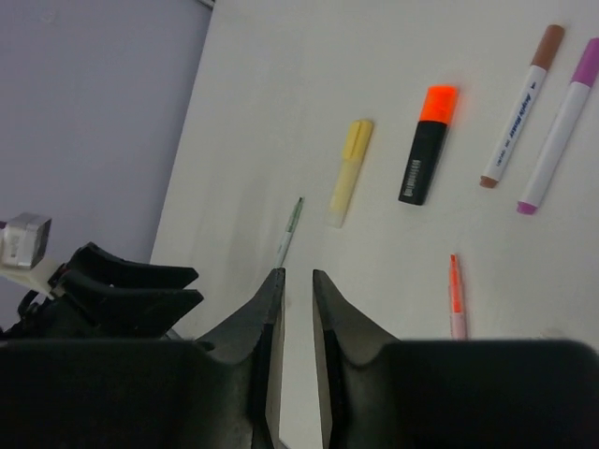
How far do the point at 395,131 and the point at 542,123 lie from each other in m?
0.130

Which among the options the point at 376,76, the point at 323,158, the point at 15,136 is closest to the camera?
the point at 376,76

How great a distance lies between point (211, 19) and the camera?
2.743ft

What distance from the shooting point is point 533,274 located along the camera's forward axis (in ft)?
0.821

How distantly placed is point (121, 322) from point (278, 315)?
29.0 centimetres

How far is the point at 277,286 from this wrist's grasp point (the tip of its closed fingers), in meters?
0.031

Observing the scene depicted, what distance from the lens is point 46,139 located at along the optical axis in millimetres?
685

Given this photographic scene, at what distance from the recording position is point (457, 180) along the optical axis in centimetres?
30.5

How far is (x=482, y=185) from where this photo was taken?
285 millimetres

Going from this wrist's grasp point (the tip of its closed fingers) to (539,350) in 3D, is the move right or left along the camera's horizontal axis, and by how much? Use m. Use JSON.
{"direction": "right", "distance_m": 0.024}

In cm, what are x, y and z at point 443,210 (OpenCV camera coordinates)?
(11.8, -1.6, 31.0)

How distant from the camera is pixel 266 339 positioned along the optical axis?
8.0cm

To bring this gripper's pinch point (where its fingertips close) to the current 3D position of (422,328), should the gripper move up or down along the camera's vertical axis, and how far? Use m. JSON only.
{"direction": "down", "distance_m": 0.064}

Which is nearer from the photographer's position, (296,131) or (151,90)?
(296,131)

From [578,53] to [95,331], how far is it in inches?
17.39

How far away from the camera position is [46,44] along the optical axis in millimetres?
661

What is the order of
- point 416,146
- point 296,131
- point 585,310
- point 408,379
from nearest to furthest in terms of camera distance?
point 408,379 < point 585,310 < point 416,146 < point 296,131

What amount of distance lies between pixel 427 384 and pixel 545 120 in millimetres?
299

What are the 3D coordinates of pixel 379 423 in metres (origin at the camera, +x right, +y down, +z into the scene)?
(0.009, 0.022, 0.041)

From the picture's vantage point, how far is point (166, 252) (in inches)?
29.57

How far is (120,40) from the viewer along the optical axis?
73.3 cm

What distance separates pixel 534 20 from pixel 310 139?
0.833ft

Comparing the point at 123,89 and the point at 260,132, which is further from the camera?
the point at 123,89

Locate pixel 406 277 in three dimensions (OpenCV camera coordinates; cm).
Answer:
(9.1, 4.3, 32.4)

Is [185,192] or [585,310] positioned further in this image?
[185,192]

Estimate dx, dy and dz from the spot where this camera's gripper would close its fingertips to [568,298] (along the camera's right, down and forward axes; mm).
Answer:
(172, 26, 84)

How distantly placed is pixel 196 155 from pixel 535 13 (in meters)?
0.595
